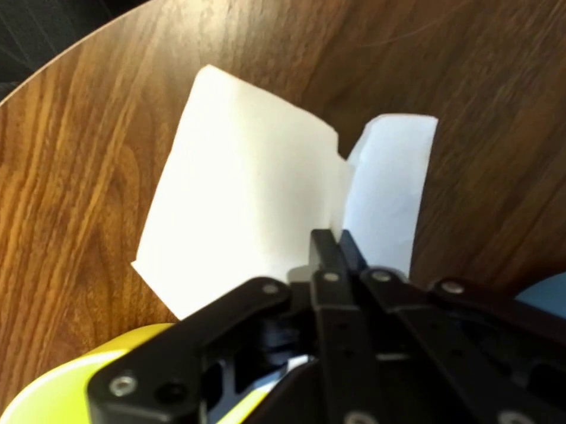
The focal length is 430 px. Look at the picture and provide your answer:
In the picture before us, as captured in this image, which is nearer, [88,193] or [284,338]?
[284,338]

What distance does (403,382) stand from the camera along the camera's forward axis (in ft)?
0.297

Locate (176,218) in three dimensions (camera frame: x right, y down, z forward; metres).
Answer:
(-0.059, 0.004, 0.234)

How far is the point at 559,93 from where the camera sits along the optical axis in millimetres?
229

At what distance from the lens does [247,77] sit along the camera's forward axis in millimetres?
216

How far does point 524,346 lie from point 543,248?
17.8 centimetres

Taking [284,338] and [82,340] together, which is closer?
[284,338]

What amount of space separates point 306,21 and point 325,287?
14.2cm

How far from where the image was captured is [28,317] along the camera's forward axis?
0.257 m

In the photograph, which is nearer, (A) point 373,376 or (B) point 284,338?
(A) point 373,376

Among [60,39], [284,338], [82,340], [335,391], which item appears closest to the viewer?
[335,391]

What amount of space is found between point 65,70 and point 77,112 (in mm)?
21

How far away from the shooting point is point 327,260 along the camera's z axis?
14.2cm

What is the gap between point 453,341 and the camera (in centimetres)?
9.5

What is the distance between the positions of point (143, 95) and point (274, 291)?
0.144m

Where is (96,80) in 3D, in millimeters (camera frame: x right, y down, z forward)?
(-93, -66, 212)

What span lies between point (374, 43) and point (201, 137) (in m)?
0.096

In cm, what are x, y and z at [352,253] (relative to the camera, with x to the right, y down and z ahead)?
(2.3, 1.4, 14.9)

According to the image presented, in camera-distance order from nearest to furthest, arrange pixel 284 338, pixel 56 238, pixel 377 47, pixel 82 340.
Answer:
pixel 284 338 → pixel 377 47 → pixel 56 238 → pixel 82 340

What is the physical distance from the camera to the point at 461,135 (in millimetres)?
234

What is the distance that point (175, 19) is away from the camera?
0.204 metres

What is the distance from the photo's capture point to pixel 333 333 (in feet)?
0.314

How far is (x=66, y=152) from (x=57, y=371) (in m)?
0.110
